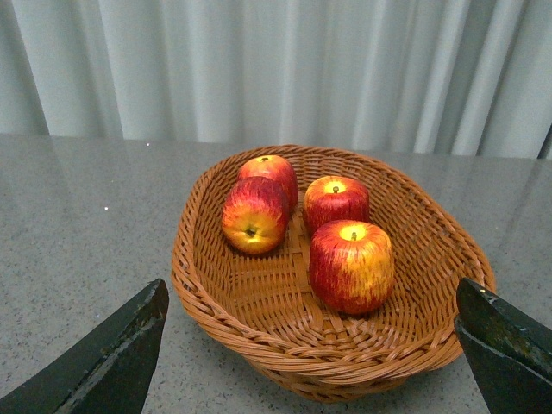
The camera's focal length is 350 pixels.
hand move to the apple basket located at (199, 285) - left: 6 centimeters, down: 8 centimeters and forward: 9 centimeters
